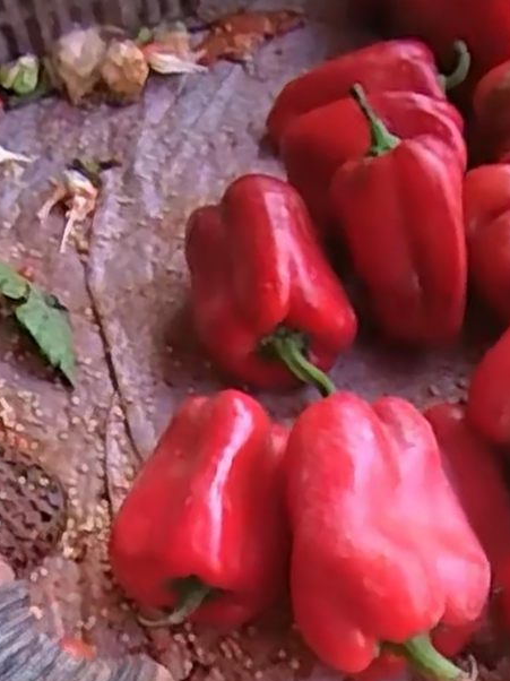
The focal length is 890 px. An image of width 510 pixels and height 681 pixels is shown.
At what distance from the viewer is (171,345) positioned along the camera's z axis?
0.542 meters

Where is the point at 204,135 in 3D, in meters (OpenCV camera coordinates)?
(-0.037, -0.147, 0.658)

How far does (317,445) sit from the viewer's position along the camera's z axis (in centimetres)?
39.6

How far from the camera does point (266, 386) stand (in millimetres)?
521

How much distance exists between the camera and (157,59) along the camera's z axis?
0.673 m

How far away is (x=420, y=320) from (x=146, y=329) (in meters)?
0.166

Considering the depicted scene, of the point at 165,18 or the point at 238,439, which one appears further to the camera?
the point at 165,18

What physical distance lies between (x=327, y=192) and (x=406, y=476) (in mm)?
191

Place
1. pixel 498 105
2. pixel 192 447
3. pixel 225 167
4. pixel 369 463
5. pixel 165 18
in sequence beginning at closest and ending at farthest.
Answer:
pixel 369 463 → pixel 192 447 → pixel 498 105 → pixel 225 167 → pixel 165 18

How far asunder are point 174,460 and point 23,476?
0.091 metres

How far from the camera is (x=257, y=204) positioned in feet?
1.635

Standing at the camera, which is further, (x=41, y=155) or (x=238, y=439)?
(x=41, y=155)

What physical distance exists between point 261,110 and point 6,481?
1.133 ft

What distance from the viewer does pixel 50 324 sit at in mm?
540

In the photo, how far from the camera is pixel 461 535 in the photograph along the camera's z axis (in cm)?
39.4

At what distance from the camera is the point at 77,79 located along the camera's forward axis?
0.672 m

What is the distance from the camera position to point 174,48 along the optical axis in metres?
0.675

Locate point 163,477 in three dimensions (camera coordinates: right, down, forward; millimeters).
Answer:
(-45, 68, 432)

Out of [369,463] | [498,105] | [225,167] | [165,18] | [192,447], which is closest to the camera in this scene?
[369,463]

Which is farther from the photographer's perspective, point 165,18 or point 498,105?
point 165,18

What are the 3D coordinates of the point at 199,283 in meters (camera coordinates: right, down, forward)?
(-0.031, -0.032, 0.508)

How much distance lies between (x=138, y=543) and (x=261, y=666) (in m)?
0.091

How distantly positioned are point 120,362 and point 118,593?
0.144 meters
